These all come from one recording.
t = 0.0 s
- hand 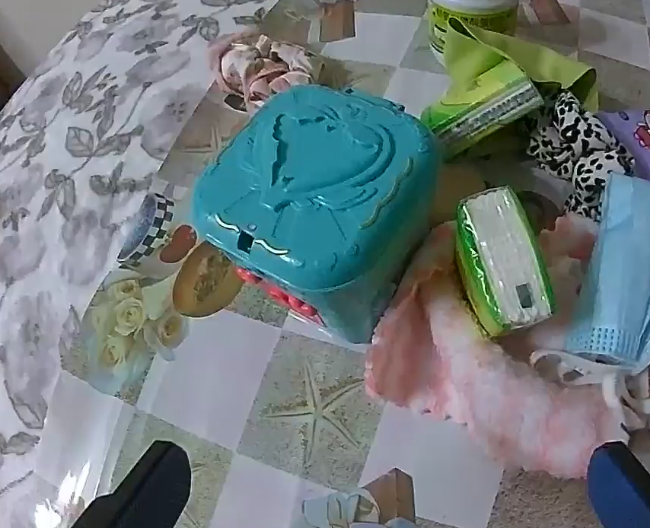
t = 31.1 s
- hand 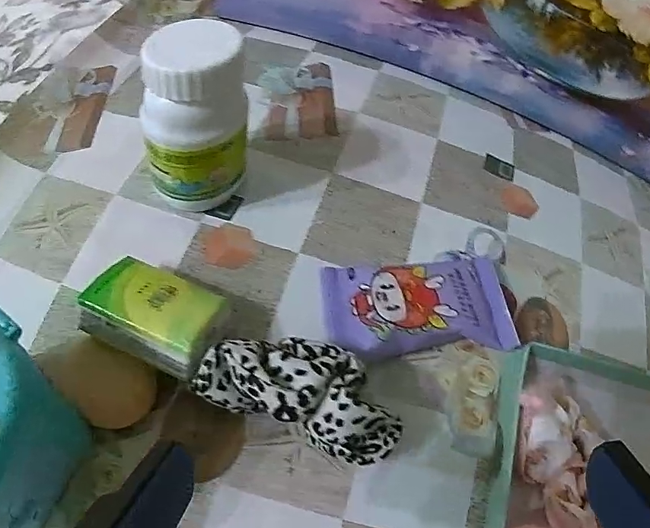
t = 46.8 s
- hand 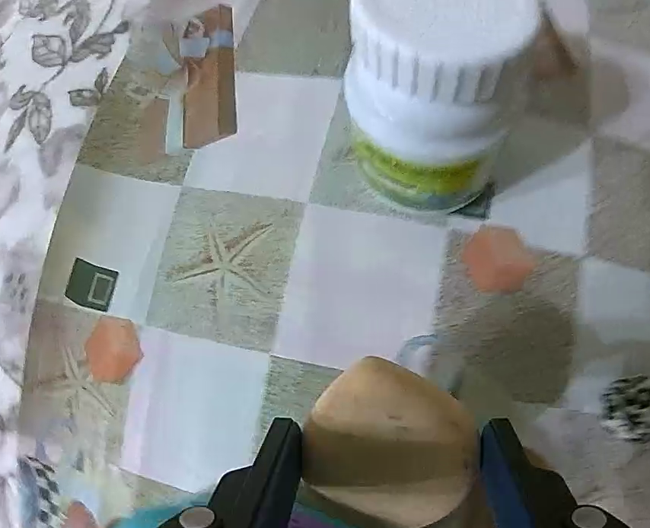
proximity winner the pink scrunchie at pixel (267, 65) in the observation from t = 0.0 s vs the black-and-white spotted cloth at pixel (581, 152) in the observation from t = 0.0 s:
The black-and-white spotted cloth
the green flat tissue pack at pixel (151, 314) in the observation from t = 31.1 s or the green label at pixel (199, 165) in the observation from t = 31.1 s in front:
The green flat tissue pack
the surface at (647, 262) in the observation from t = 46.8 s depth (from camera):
0.176m
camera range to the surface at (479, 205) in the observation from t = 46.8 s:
0.193m
